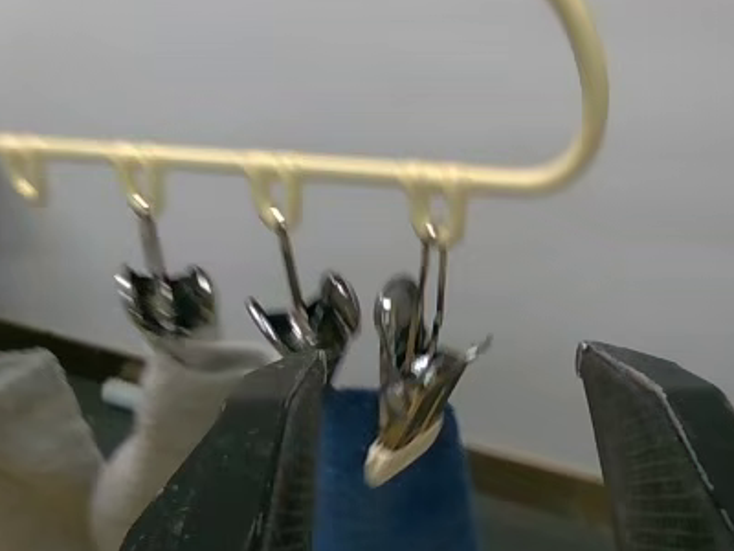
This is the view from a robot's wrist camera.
What's the z-distance of point 314,373 from the camera?
(a) 3.7 inches
(b) 1.8 inches
(c) 0.9 inches
(d) 7.6 inches
a

What distance separates point 211,511 from the camera?
(a) 1.4 inches
(b) 2.6 inches
b

How far back from the lens is point 206,463?
(a) 0.6 inches
(b) 0.3 inches
(c) 2.8 inches
(d) 1.3 inches
c

I need to know: is point 266,430 nearer the camera than point 589,399 is?
(a) Yes
(b) No
a

What's the camera depth reading for point 246,454?
(a) 5.9 inches
(b) 12.1 inches
(c) 2.9 inches
c

From the camera, how far is point 689,401?
(a) 4.9 inches
(b) 8.0 inches
(c) 3.0 inches
c

Between point 211,511 and point 689,401, how far is it?
(a) 2.0 inches
(b) 1.1 inches
a

